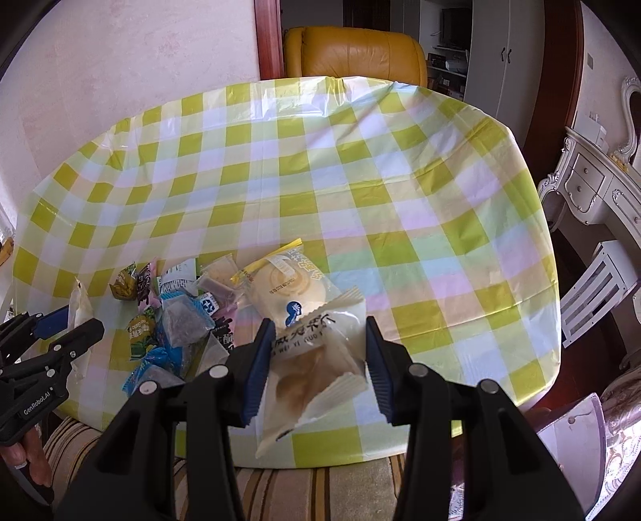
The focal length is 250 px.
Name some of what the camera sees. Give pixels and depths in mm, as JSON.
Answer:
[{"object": "yellow leather chair", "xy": [356, 52], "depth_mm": 929}, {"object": "translucent white pastry packet", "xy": [316, 368], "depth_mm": 97}]

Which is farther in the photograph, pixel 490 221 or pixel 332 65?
pixel 332 65

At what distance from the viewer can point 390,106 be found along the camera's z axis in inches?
16.92

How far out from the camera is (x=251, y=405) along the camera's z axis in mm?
73

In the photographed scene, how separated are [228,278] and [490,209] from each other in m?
0.348

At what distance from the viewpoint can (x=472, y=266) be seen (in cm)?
27.8

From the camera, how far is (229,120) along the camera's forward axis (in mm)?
457

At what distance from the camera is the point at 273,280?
21.7 centimetres

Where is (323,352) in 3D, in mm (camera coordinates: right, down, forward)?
(1, 37, 98)

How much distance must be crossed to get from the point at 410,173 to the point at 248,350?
1.267 ft

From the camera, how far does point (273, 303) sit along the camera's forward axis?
20.6 centimetres

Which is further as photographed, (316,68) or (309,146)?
(316,68)

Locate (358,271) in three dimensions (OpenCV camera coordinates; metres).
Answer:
(0.045, 0.009, 0.285)

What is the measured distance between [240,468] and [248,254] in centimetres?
24.8

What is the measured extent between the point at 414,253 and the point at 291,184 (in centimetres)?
23.3

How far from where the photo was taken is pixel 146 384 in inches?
2.47

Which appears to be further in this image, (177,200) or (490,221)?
(177,200)

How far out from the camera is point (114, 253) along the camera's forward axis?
1.058 feet
